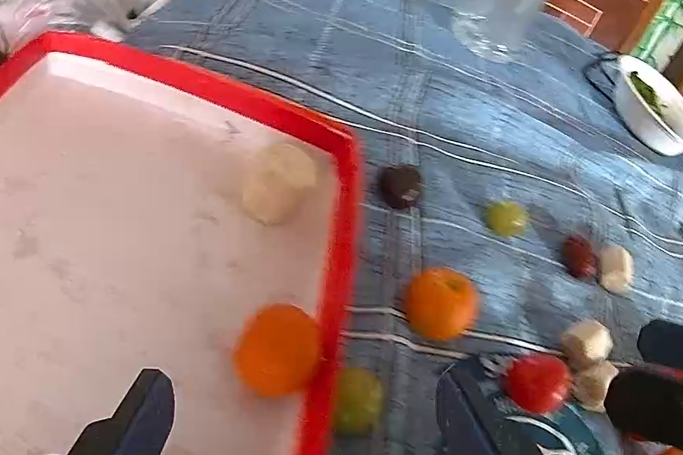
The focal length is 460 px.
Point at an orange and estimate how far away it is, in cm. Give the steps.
Position in the image: (277, 350)
Opposite edges: (275, 398), (278, 304)
Span in the image = √((278 − 275)² + (398 − 304)²) = 94 px
Real span ≈ 3.6 cm
Distance from the camera = focal length × real span ÷ span in the image = 460 × 3.6 ÷ 94 = 17.6 cm
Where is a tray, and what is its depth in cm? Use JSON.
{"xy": [339, 243], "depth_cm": 21.8}
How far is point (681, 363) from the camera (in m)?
0.135
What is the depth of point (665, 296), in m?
0.288
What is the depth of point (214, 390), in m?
0.175
